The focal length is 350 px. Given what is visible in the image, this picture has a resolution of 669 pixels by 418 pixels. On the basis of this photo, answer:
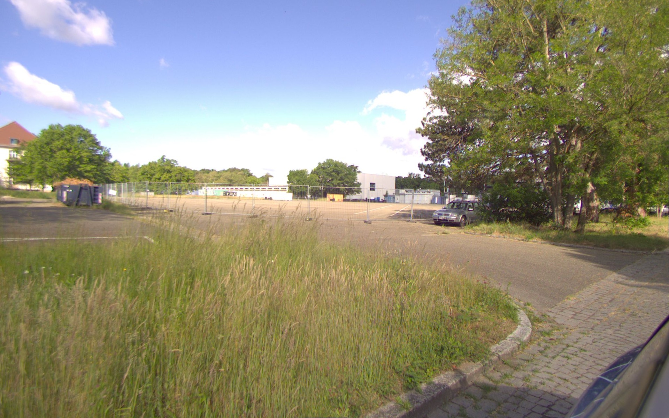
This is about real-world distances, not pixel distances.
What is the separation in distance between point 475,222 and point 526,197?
9.36ft

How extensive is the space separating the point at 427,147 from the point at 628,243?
13782mm

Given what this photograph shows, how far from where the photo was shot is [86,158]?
7946 centimetres

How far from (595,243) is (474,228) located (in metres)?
5.05

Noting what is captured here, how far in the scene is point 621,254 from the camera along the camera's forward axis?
35.3 ft

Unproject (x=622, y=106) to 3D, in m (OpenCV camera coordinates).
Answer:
(8.63, -2.81, 10.21)

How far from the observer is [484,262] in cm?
837

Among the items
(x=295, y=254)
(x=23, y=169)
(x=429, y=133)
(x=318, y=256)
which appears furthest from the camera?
(x=23, y=169)

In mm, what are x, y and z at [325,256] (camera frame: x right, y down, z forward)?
(-92, 934, 6487)

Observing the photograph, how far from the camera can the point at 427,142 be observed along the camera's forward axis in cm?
2437

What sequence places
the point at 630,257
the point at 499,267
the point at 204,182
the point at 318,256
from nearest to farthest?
the point at 318,256, the point at 499,267, the point at 630,257, the point at 204,182

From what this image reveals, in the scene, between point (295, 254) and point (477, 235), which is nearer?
point (295, 254)

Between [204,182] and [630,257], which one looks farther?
[204,182]

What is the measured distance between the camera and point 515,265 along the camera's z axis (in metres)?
7.96

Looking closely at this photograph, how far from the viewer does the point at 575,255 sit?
32.8 ft

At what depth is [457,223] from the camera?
20.9m

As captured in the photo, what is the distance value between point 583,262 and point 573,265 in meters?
0.74

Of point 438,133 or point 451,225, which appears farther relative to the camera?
point 438,133

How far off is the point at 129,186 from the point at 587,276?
31660mm

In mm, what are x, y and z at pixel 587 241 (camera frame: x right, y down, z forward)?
(9459, 1278, 12725)

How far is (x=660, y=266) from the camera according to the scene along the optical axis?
902 centimetres

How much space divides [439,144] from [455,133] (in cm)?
121

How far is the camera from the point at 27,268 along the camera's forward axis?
3.92m
